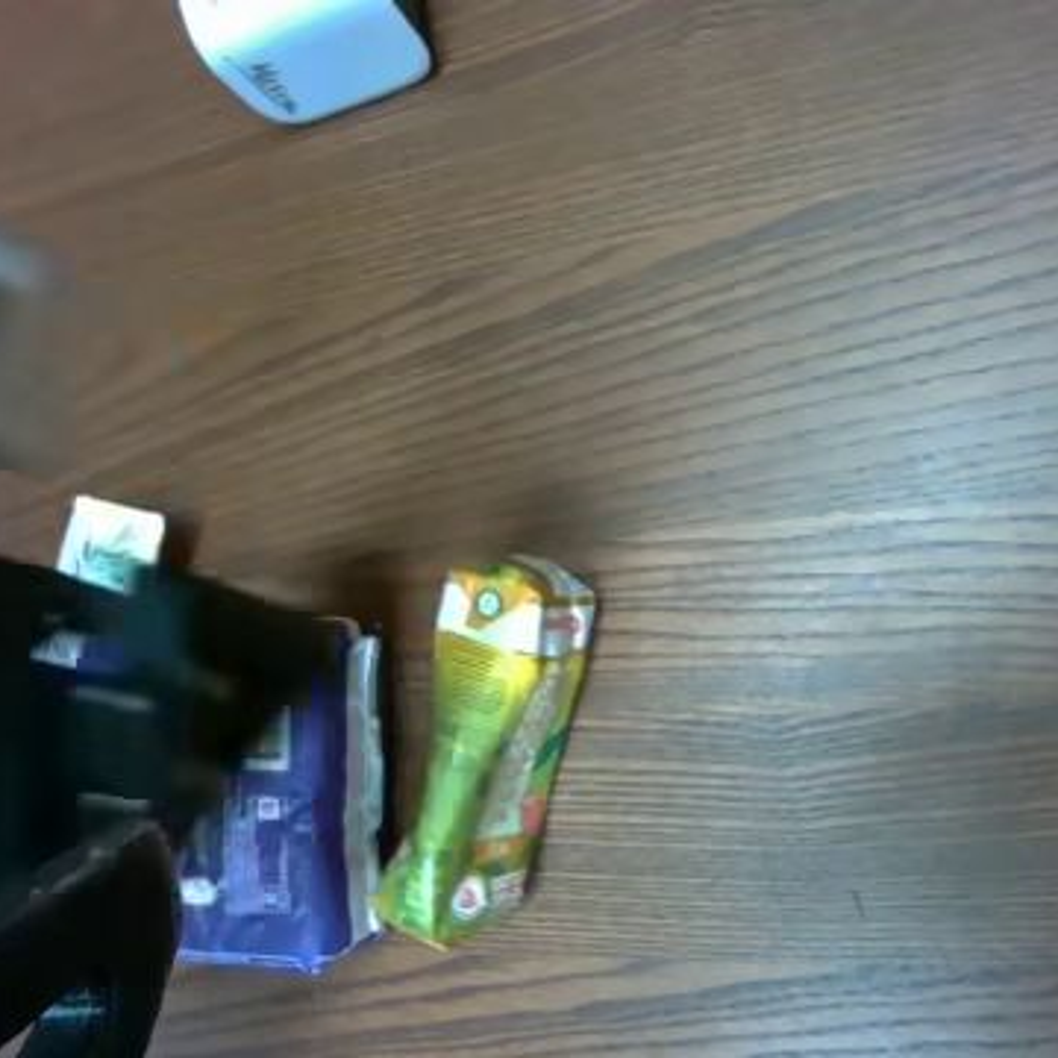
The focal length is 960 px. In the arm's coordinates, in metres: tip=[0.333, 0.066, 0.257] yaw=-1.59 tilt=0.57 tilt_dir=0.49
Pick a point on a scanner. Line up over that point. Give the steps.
Scanner: at (301, 45)
Where the gripper would land: (853, 664)
Gap right in the image ~ -0.220 m
Gap up in the image ~ 0.252 m
Image right, in the arm's axes = (cos(yaw), sin(yaw)) = (cos(-1.59), sin(-1.59)) = (-0.019, -1.000)
Image up, in the arm's axes = (-sin(yaw), cos(yaw)) = (1.000, -0.019)
Move = gap right * image right + gap up * image up = -0.220 * (-0.019, -1.000) + 0.252 * (1.000, -0.019) = (0.256, 0.215) m
New position = tip + move = (0.333, 0.066) + (0.256, 0.215) = (0.589, 0.281) m
Length of the move = sqrt(0.256**2 + 0.215**2) = 0.334 m
Lined up before the move (within 0.02 m)? 0.334 >= 0.02, so no
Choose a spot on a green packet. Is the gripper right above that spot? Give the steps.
Green packet: at (486, 747)
Where the gripper would land: (853, 664)
Gap right in the image ~ -0.122 m
Gap up in the image ~ -0.029 m
Image right, in the arm's axes = (cos(yaw), sin(yaw)) = (cos(-1.59), sin(-1.59)) = (-0.019, -1.000)
Image up, in the arm's axes = (-sin(yaw), cos(yaw)) = (1.000, -0.019)
Move = gap right * image right + gap up * image up = -0.122 * (-0.019, -1.000) + (-0.029) * (1.000, -0.019) = (-0.027, 0.123) m
New position = tip + move = (0.333, 0.066) + (-0.027, 0.123) = (0.306, 0.189) m
Length of the move = sqrt((-0.027)**2 + 0.123**2) = 0.126 m
Lined up (within 0.02 m)? 0.126 >= 0.02, so no
